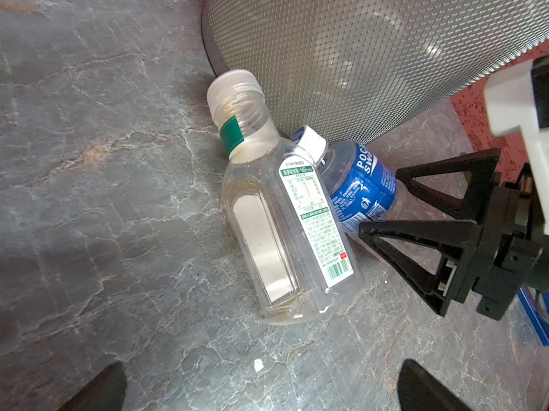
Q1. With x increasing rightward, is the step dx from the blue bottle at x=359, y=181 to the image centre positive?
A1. no

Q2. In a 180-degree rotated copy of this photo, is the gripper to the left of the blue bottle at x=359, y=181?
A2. no

